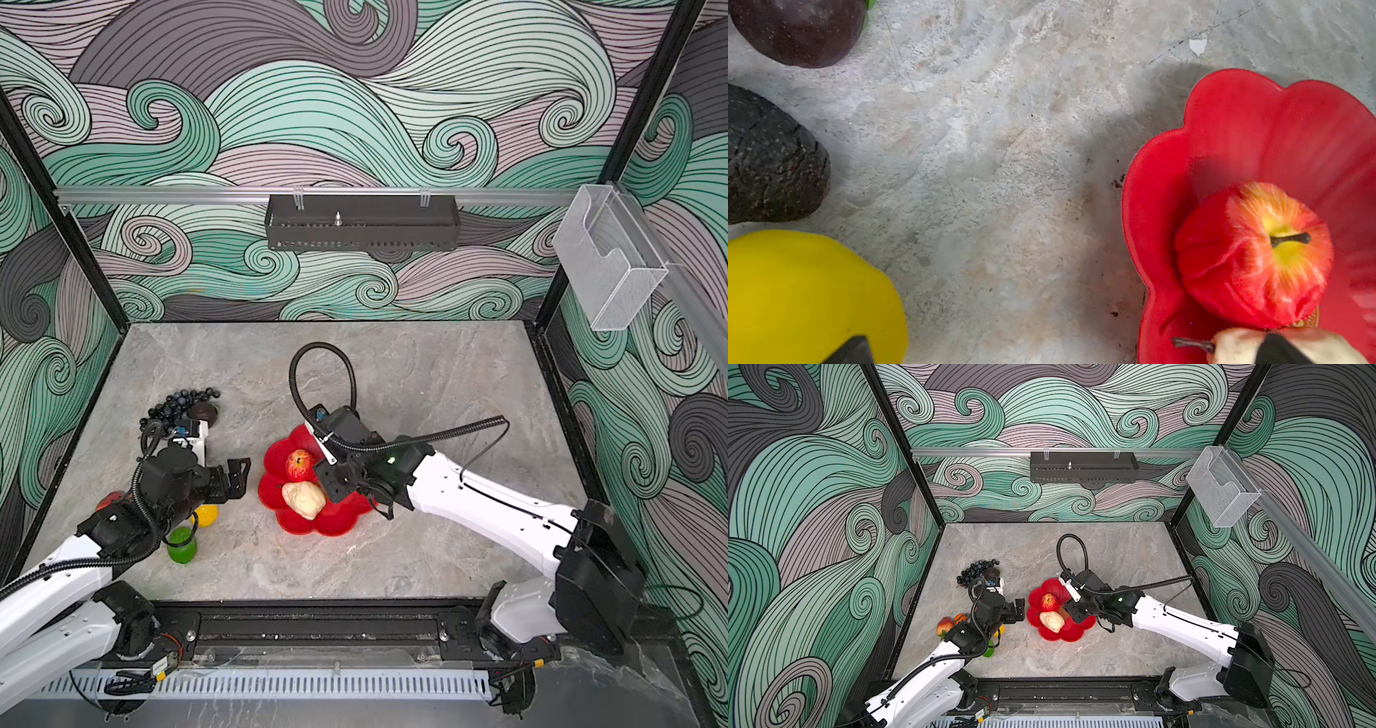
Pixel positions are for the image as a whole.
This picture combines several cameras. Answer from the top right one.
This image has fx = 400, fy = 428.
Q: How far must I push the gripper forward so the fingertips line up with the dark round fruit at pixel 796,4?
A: Roughly 13.2 centimetres.
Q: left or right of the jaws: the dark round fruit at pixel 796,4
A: Left!
